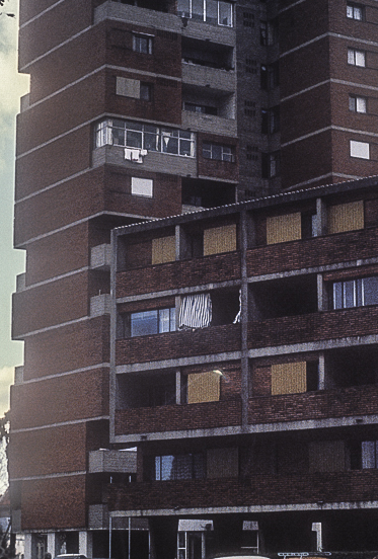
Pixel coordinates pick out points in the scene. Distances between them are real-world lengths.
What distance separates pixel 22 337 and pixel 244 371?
15.0m

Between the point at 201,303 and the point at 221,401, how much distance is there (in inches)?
177

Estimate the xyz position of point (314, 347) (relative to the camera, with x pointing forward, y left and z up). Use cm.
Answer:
(5029, -484, -263)

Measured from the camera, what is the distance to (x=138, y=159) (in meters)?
63.3

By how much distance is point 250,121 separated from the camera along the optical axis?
69555 millimetres

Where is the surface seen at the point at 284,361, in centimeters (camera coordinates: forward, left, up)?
(5131, -374, -320)

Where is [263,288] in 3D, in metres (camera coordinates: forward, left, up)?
(53.74, -3.09, -0.35)

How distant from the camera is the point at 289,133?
68.2 m

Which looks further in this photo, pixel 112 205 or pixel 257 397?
pixel 112 205

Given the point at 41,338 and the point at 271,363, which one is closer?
the point at 271,363

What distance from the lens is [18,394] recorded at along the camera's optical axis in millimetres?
17821

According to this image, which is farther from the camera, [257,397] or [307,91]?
[307,91]

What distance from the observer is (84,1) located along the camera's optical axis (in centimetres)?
6454

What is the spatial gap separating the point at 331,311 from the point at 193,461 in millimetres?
10195

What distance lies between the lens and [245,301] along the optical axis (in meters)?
53.3

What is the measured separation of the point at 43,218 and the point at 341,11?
59.5ft

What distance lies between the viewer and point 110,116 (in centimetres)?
6305

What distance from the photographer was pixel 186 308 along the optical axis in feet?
181

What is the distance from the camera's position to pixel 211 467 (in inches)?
2154

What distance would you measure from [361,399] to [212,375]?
7.46 metres

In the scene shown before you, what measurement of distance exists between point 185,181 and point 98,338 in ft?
32.1
